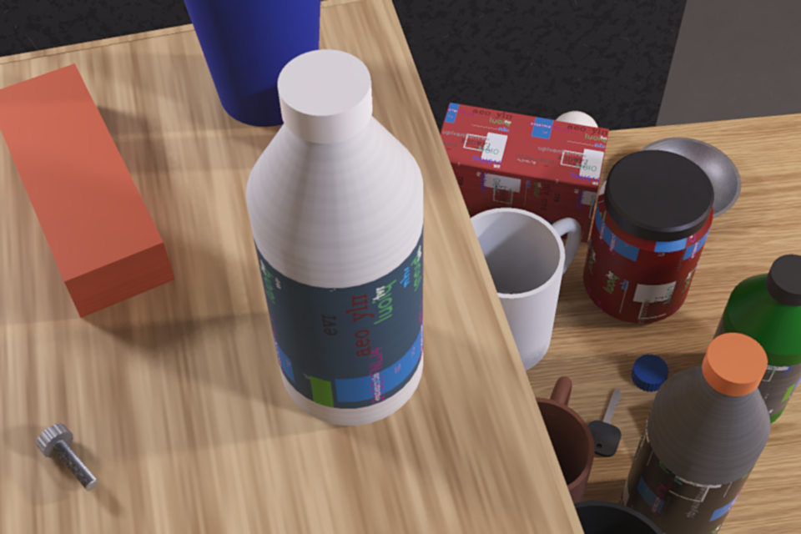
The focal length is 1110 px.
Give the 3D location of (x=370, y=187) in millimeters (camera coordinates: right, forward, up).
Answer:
(-10, 375, 27)

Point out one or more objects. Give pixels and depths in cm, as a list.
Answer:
- box (525, 163): 82.3 cm
- bottle (340, 245): 38.0 cm

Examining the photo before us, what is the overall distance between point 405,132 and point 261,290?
4.77 inches

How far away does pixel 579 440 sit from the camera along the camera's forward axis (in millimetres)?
688

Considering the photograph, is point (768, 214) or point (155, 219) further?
point (768, 214)

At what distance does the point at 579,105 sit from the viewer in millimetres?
1374

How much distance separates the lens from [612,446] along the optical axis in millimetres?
757

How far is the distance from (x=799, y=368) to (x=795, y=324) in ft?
0.137

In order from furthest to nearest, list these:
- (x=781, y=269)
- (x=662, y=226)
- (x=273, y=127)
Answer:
(x=662, y=226)
(x=781, y=269)
(x=273, y=127)

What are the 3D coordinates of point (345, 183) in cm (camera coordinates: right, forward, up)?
(-1.9, 37.1, 2.8)

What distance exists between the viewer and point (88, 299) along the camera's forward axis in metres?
0.508

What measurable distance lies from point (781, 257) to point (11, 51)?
0.874 meters

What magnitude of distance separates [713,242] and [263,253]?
1.792ft

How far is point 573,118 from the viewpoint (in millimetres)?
888

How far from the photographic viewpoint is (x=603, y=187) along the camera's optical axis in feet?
2.537

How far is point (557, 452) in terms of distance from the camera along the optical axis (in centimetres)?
72.6

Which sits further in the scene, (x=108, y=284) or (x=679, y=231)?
(x=679, y=231)

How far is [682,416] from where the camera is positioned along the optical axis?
1.946 ft
